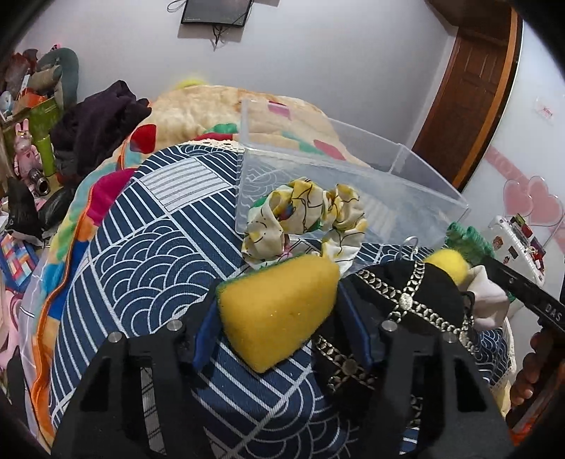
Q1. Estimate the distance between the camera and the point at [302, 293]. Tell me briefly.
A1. Its depth is about 0.093 meters.

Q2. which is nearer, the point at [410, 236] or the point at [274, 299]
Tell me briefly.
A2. The point at [274, 299], I think.

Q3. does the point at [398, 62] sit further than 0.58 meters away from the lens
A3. yes

